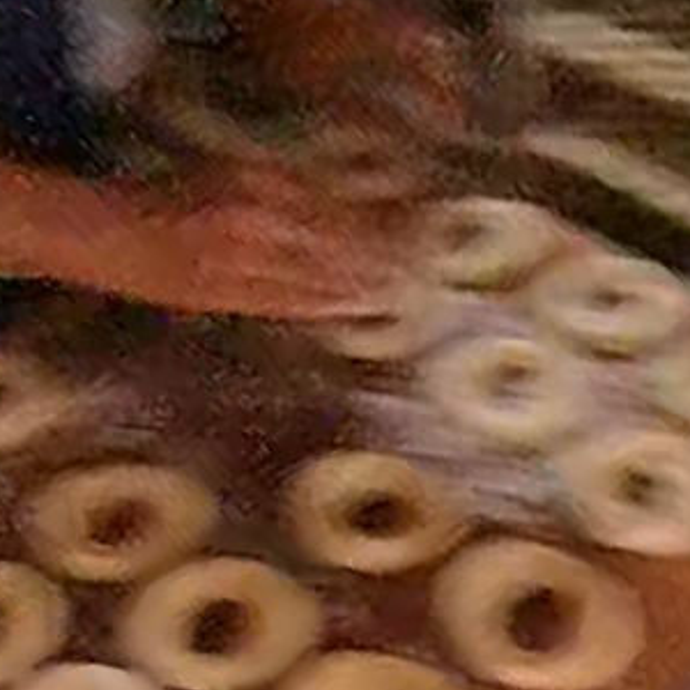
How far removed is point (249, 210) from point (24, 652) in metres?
0.28

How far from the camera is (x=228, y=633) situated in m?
0.66

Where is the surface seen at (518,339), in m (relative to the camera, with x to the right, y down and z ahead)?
(0.096, -0.002, 0.810)

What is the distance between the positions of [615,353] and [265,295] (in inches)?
7.90

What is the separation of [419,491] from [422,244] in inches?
7.57

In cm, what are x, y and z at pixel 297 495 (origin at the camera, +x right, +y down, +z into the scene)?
(-2.4, 7.5, 71.4)

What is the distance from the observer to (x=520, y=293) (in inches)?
32.85

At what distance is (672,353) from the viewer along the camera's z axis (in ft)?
2.63

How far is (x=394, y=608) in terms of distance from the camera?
67.6 cm

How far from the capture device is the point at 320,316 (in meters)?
0.82

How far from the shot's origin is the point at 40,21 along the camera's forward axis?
61.3cm

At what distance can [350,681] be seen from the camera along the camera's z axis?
649 millimetres

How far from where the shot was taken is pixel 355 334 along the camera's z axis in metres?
0.84

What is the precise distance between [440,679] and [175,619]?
126mm

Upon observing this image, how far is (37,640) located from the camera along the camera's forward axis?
674 mm

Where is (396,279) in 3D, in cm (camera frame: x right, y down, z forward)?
(3.0, -3.8, 86.4)

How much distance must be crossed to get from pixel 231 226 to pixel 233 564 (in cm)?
20.9
